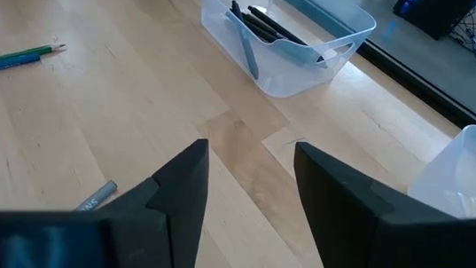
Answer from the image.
1. The grey crayon: lateral and vertical shift needed to align the TCP (mm)?
The move is 103 mm to the left and 85 mm down.
2. What forward advance puts the fingertips level with the grey crayon (mm)?
Around 94 mm to go.
